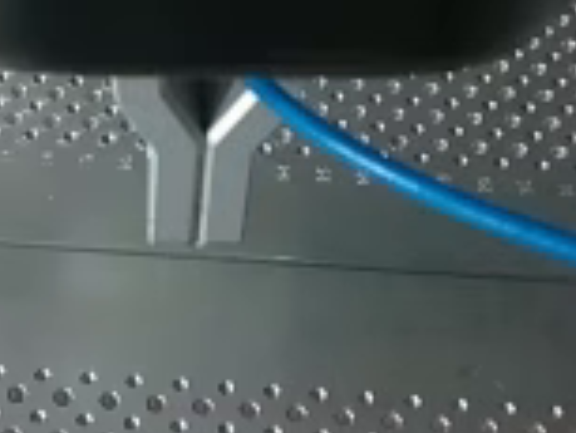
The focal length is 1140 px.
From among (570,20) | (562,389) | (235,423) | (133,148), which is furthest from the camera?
(570,20)

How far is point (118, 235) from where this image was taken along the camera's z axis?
1.780 ft

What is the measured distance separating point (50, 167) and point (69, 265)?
61 millimetres

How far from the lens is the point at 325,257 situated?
55.2 centimetres

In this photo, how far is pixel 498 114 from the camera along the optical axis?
626mm

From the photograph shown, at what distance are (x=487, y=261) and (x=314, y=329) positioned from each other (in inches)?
3.73

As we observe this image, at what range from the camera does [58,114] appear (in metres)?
0.584

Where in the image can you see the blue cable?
[510, 220]

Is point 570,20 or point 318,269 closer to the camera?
point 318,269

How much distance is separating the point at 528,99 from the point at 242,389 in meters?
0.242

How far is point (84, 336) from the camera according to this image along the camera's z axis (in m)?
0.506

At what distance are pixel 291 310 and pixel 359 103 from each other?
0.140 m

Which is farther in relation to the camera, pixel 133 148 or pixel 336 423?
pixel 133 148

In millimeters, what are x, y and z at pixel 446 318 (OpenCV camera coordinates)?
(71, 46, 542)

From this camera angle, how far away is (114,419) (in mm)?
483

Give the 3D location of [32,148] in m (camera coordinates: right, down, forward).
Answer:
(-0.129, -0.034, 0.568)

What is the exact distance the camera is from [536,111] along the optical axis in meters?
0.631

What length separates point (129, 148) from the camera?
0.577 meters
